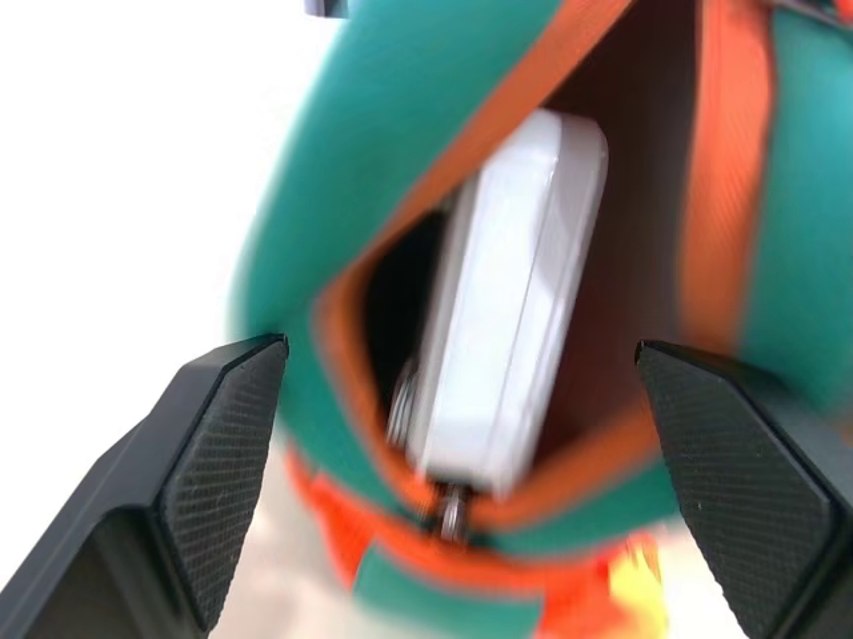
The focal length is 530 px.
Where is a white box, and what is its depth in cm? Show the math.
Pixel: (513, 306)
Opposite edges: (446, 482), (556, 115)
Size in pixels = √((556 - 446)² + (482 - 115)²) = 383 px
Physical size ≈ 7.6 cm
Distance from the camera = focal length · physical size / size in pixels = 530 · 7.6 / 383 = 10.5 cm
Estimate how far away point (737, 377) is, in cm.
7.6
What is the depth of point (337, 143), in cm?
7.9
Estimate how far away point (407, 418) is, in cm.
11.1
